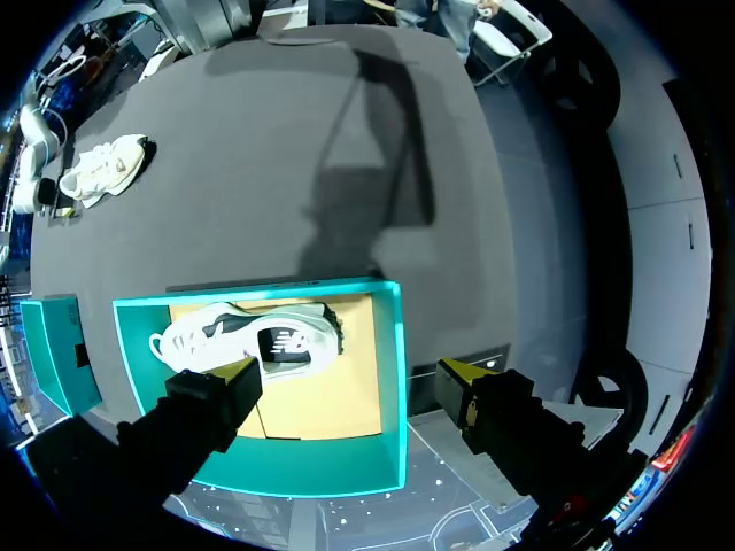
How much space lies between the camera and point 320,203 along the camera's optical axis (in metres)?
0.363

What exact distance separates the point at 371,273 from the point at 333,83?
1.221ft

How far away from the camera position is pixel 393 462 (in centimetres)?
28.0

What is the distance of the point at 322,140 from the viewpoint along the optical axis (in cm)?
36.0

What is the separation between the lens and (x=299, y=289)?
224 mm

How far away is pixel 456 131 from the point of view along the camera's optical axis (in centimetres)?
38.6

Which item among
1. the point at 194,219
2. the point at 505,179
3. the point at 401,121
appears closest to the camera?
the point at 194,219

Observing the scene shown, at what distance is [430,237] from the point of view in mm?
382

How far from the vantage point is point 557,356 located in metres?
1.327

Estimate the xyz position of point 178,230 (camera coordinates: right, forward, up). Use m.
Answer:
(-0.317, 0.336, 0.078)

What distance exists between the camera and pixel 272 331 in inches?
12.05

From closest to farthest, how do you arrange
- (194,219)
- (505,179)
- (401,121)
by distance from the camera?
(194,219)
(401,121)
(505,179)

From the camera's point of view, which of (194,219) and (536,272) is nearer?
(194,219)

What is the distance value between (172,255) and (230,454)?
0.364 metres

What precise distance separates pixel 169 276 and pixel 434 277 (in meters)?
0.462

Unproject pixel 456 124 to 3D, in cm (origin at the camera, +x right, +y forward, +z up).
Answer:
(19.1, 38.6, 29.6)

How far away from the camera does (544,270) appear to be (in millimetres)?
1314

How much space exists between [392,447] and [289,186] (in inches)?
16.97

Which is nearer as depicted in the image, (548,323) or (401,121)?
(401,121)

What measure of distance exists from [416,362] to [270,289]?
0.274 meters

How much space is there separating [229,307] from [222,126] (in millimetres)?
331

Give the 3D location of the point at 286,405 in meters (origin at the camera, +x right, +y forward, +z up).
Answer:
(-0.123, 0.355, -0.221)

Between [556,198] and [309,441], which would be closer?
[309,441]
